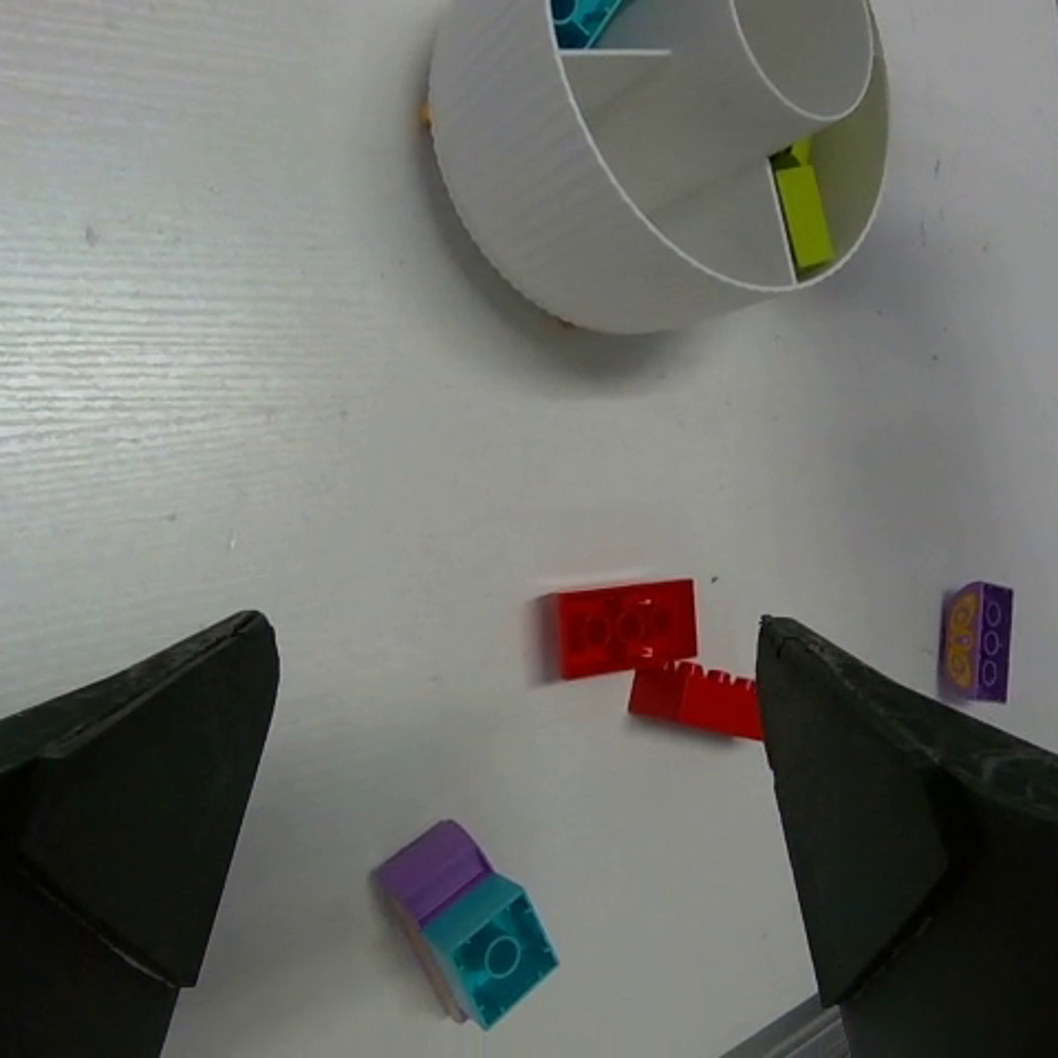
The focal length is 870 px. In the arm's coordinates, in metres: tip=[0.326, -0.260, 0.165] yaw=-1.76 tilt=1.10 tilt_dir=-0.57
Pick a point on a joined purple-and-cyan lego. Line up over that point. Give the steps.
Joined purple-and-cyan lego: pixel (468, 922)
Spot straight below the gripper: (251, 624)
Gap right in the picture ~ 0.059 m
Gap up in the picture ~ -0.094 m
Picture right, in the arm's axes = (cos(yaw), sin(yaw)) = (cos(-1.76), sin(-1.76)) = (-0.188, -0.982)
Picture up, in the arm's axes = (-sin(yaw), cos(yaw)) = (0.982, -0.188)
Move = gap right * picture right + gap up * picture up = 0.059 * (-0.188, -0.982) + (-0.094) * (0.982, -0.188) = (-0.103, -0.040) m
Goal = tip + move = (0.326, -0.260) + (-0.103, -0.040) = (0.223, -0.300) m
Distance to move = sqrt((-0.103)**2 + (-0.040)**2) = 0.110 m
Lined up already (within 0.02 m)? 0.110 >= 0.02, so no
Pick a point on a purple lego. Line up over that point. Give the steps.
Purple lego: pixel (977, 640)
Spot straight below the gripper: (251, 624)
Gap right in the picture ~ 0.369 m
Gap up in the picture ~ -0.012 m
Picture right, in the arm's axes = (cos(yaw), sin(yaw)) = (cos(-1.76), sin(-1.76)) = (-0.188, -0.982)
Picture up, in the arm's axes = (-sin(yaw), cos(yaw)) = (0.982, -0.188)
Move = gap right * picture right + gap up * picture up = 0.369 * (-0.188, -0.982) + (-0.012) * (0.982, -0.188) = (-0.081, -0.360) m
Goal = tip + move = (0.326, -0.260) + (-0.081, -0.360) = (0.245, -0.620) m
Distance to move = sqrt((-0.081)**2 + (-0.360)**2) = 0.369 m
Lined up already (within 0.02 m)? 0.369 >= 0.02, so no
